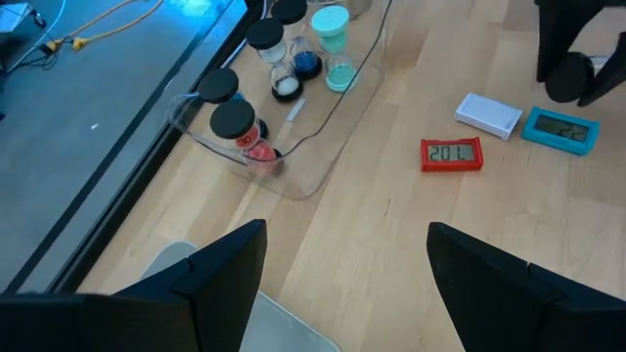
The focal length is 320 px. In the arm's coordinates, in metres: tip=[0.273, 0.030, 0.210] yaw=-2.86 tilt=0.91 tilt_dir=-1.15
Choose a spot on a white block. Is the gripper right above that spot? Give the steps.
White block: pixel (483, 112)
Going straight down, the gripper lands at: (370, 320)
Gap right in the image ≈ 0.148 m
Gap up in the image ≈ 0.210 m
Image right, in the arm's axes = (cos(yaw), sin(yaw)) = (cos(-2.86), sin(-2.86)) = (-0.961, -0.278)
Image up, in the arm's axes = (-sin(yaw), cos(yaw)) = (0.278, -0.961)
Move = gap right × image right + gap up × image up = 0.148 × (-0.961, -0.278) + 0.210 × (0.278, -0.961) = (-0.084, -0.243) m
Goal = tip + move = (0.273, 0.030) + (-0.084, -0.243) = (0.189, -0.213) m
Length of the move = √((-0.084)² + (-0.243)²) = 0.257 m
Lined up (within 0.02 m)? 0.257 ≥ 0.02, so no
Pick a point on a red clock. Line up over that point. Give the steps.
Red clock: pixel (448, 155)
Going straight down, the gripper lands at: (370, 320)
Gap right in the image ≈ 0.100 m
Gap up in the image ≈ 0.162 m
Image right, in the arm's axes = (cos(yaw), sin(yaw)) = (cos(-2.86), sin(-2.86)) = (-0.961, -0.278)
Image up, in the arm's axes = (-sin(yaw), cos(yaw)) = (0.278, -0.961)
Move = gap right × image right + gap up × image up = 0.100 × (-0.961, -0.278) + 0.162 × (0.278, -0.961) = (-0.051, -0.183) m
Goal = tip + move = (0.273, 0.030) + (-0.051, -0.183) = (0.222, -0.153) m
Length of the move = √((-0.051)² + (-0.183)²) = 0.190 m
Already lined up (within 0.02 m)? 0.190 ≥ 0.02, so no
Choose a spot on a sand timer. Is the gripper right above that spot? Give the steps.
Sand timer: pixel (264, 35)
Going straight down, the gripper lands at: (370, 320)
Gap right in the image ≈ -0.091 m
Gap up in the image ≈ 0.294 m
Image right, in the arm's axes = (cos(yaw), sin(yaw)) = (cos(-2.86), sin(-2.86)) = (-0.961, -0.278)
Image up, in the arm's axes = (-sin(yaw), cos(yaw)) = (0.278, -0.961)
Move = gap right × image right + gap up × image up = -0.091 × (-0.961, -0.278) + 0.294 × (0.278, -0.961) = (0.169, -0.257) m
Goal = tip + move = (0.273, 0.030) + (0.169, -0.257) = (0.442, -0.227) m
Length of the move = √(0.169² + (-0.257)²) = 0.308 m
Lined up (within 0.02 m)? 0.308 ≥ 0.02, so no
